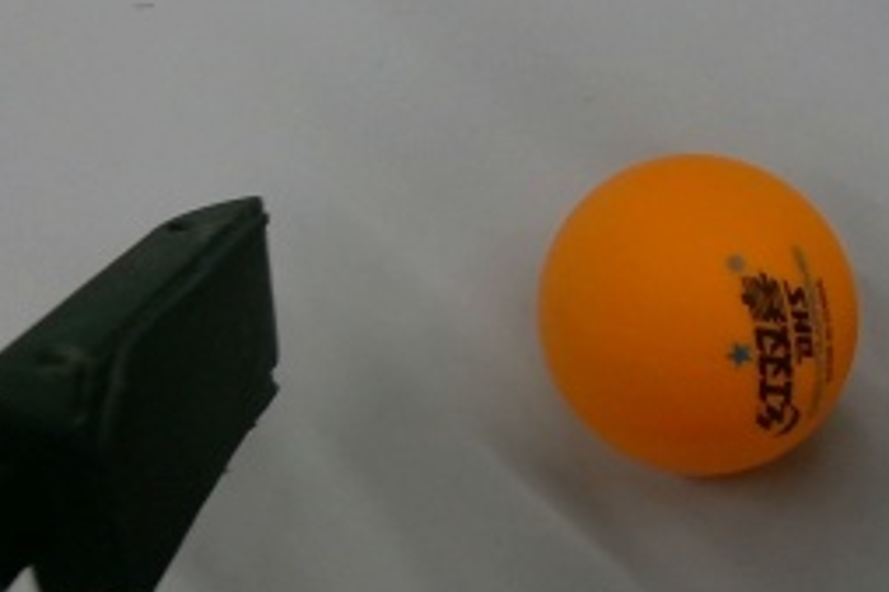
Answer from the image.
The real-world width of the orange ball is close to 1.4 in.
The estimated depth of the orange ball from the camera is 3.2 in.
